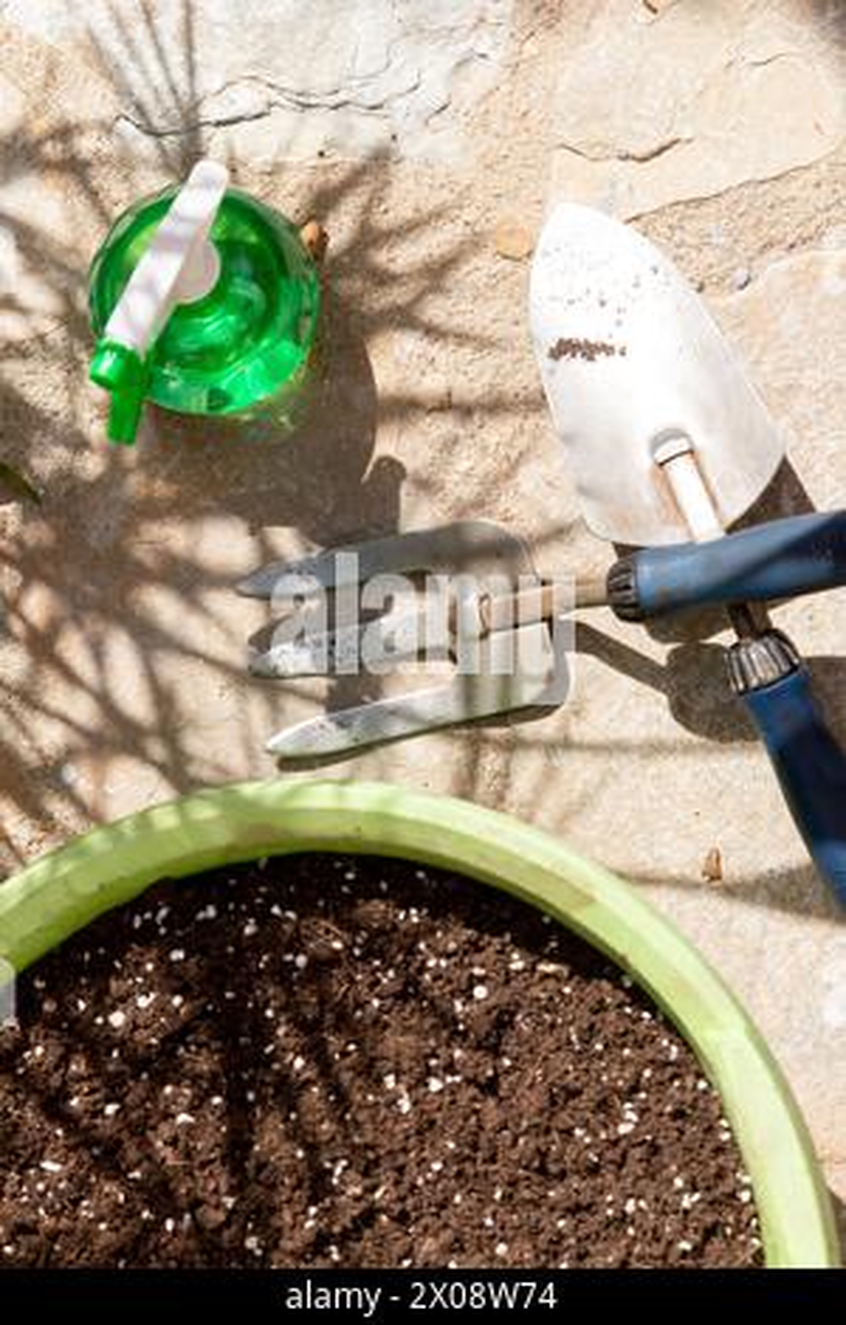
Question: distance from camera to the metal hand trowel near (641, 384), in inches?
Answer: It's about 50.5 inches away.

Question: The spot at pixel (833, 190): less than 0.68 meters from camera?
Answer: No.

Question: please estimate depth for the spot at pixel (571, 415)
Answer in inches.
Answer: Looks like 50.7 inches.

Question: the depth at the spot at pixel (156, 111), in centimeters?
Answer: Depth: 133.2 centimeters.

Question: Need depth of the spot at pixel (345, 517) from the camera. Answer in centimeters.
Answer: I'd say 132.0 centimeters.

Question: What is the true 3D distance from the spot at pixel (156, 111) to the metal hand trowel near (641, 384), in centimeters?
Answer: Estimated: 25.2 centimeters.

